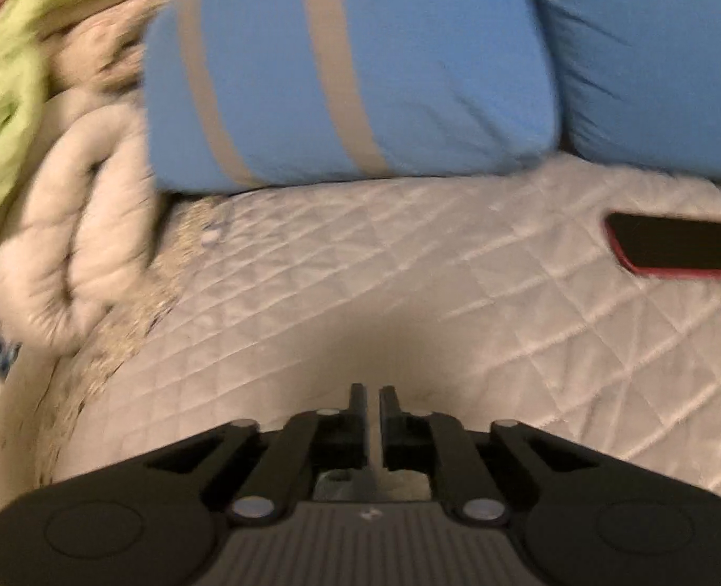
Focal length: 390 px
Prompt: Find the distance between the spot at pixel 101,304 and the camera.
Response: 52.6 centimeters

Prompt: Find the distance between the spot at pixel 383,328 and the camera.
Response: 28.1 centimeters

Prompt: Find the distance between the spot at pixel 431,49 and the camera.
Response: 28.4 centimeters

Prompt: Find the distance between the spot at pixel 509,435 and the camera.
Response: 8.1 centimeters

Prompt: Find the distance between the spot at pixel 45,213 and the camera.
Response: 43.5 centimeters

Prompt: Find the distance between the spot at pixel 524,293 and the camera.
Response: 24.4 centimeters

